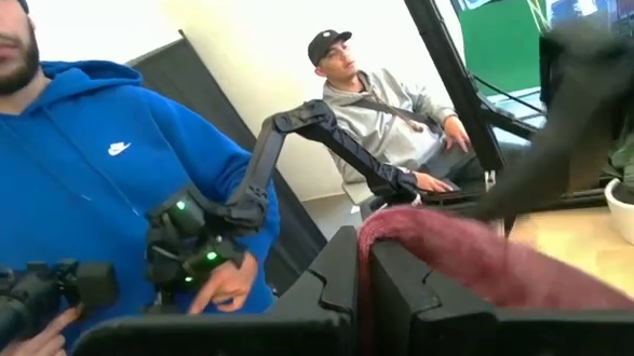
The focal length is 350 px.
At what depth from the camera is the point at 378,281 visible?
0.080 m

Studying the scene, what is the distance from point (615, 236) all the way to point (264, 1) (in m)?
2.456

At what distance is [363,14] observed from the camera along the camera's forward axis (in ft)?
7.675

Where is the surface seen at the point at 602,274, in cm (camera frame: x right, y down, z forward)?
(41.6, 14.1, 48.9)

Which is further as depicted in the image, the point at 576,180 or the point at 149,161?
the point at 149,161

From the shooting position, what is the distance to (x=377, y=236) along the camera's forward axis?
0.309 feet

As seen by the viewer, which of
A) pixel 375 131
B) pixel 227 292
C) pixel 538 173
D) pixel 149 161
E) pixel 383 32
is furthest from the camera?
pixel 383 32

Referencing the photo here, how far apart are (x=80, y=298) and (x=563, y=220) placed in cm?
79.6

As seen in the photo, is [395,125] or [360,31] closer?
[395,125]

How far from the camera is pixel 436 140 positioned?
1.652 meters

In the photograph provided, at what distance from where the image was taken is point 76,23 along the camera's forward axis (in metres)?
2.103

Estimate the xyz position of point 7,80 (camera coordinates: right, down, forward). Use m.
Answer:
(-0.494, -0.156, 0.569)

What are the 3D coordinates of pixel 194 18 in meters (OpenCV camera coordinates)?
(-0.877, -1.147, 2.534)

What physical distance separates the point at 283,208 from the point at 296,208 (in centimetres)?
11.6

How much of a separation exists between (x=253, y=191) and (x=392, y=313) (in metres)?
0.544

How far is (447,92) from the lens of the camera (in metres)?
0.634

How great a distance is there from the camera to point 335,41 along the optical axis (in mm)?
1562

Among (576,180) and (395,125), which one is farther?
(395,125)

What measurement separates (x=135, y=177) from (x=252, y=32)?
84.69 inches

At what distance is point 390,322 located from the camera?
0.073 m

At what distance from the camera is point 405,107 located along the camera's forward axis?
1.701 meters

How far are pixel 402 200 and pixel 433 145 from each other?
2.711 ft

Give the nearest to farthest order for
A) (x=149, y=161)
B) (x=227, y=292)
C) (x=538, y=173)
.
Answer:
(x=538, y=173)
(x=227, y=292)
(x=149, y=161)
